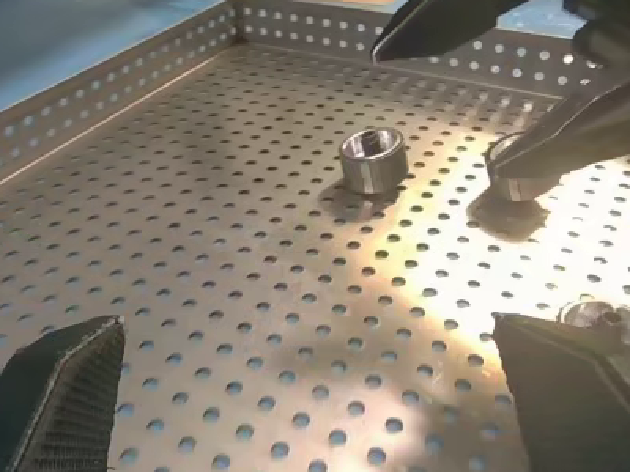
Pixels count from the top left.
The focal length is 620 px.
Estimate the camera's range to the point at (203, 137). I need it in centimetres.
approx. 40.2 cm
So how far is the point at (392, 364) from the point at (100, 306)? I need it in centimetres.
approx. 13.0 cm
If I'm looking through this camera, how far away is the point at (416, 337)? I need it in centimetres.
approx. 25.3 cm
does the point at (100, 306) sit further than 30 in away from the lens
no
